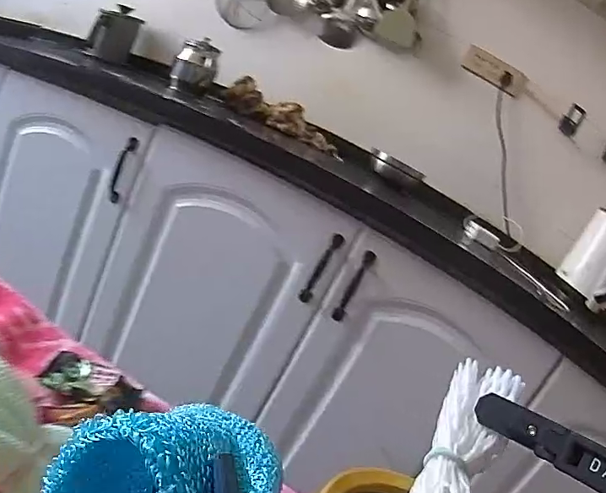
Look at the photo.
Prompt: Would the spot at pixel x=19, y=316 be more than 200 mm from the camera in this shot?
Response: yes

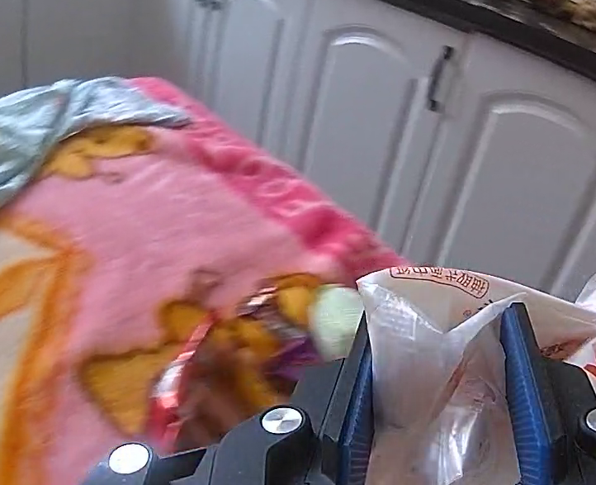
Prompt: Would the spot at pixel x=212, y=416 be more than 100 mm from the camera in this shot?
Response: yes

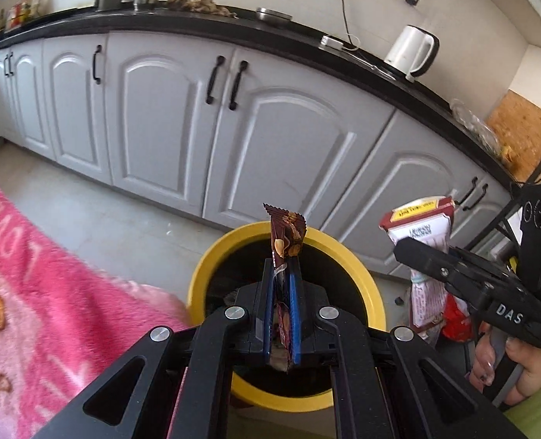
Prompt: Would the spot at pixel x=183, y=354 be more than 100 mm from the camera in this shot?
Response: no

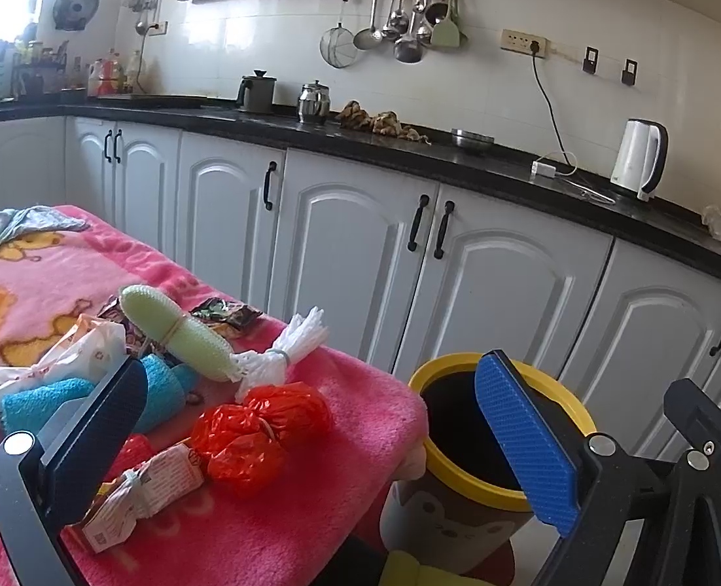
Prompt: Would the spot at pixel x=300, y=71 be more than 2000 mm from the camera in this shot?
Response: no

